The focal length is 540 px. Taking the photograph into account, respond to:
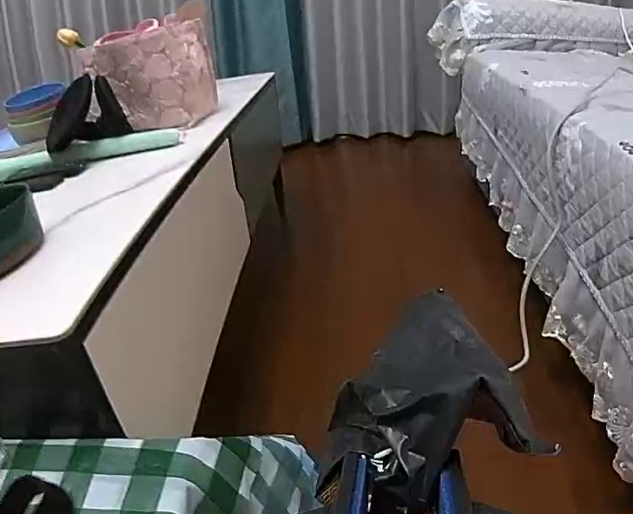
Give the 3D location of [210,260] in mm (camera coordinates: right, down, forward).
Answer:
(-144, 3, 715)

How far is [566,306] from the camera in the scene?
2.399 ft

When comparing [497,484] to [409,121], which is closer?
[497,484]

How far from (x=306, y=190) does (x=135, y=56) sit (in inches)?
38.01

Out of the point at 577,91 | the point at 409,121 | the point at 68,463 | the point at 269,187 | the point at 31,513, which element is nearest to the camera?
the point at 31,513

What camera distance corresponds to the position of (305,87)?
2.056 m

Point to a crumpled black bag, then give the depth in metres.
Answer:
(427,372), 0.124 metres

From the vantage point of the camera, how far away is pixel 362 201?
157.5 cm

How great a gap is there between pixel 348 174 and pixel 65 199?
129.4 centimetres

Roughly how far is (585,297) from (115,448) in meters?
0.617

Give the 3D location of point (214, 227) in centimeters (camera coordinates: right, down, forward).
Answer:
(-14.4, -4.4, 74.2)

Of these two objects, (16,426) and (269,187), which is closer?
(16,426)

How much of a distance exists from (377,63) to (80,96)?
1.523m

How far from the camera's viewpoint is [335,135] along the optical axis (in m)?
2.189

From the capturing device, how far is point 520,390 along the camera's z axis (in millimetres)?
791

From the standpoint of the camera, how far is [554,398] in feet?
2.496

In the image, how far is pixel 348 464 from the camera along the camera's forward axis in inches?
4.24

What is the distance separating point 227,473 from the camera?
0.375m
